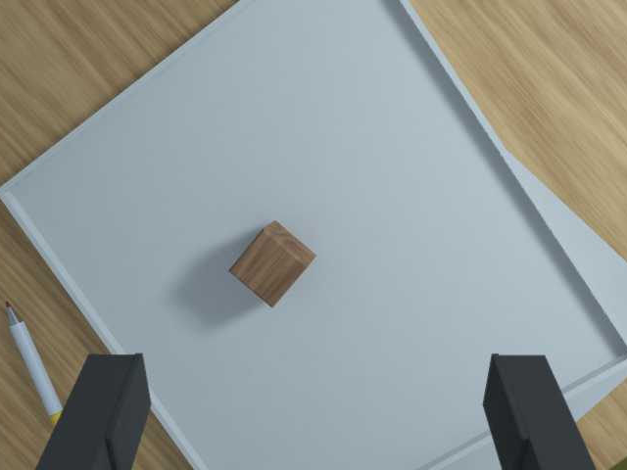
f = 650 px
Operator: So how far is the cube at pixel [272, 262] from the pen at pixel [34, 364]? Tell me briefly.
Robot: I'd say 0.198 m.
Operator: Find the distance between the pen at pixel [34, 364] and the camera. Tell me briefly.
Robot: The depth is 0.457 m.
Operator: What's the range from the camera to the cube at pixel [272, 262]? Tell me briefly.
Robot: The camera is 0.387 m from the cube at pixel [272, 262].
